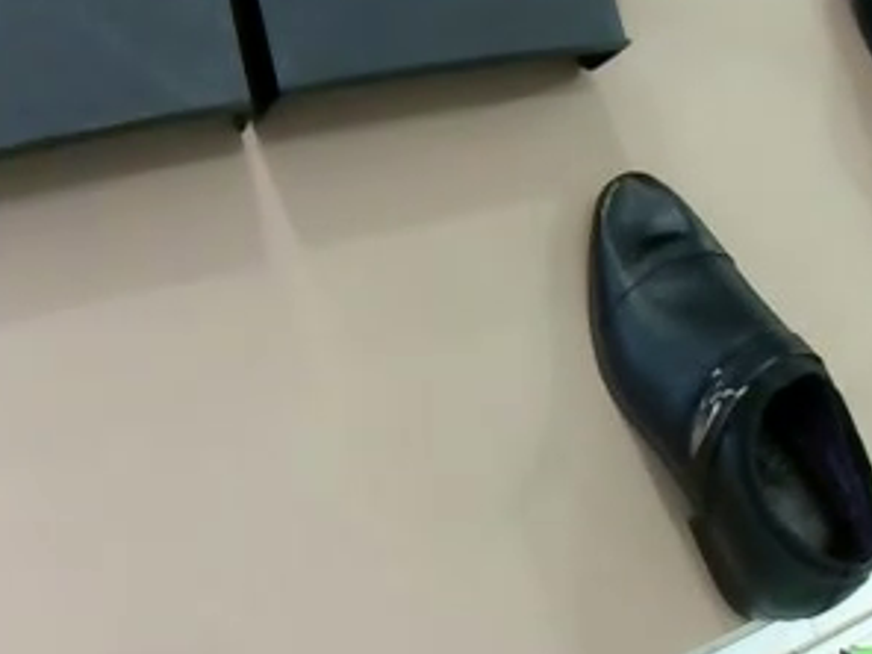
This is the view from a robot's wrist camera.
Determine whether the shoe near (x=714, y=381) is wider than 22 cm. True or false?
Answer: false
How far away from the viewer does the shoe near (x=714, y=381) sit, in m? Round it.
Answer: 0.54
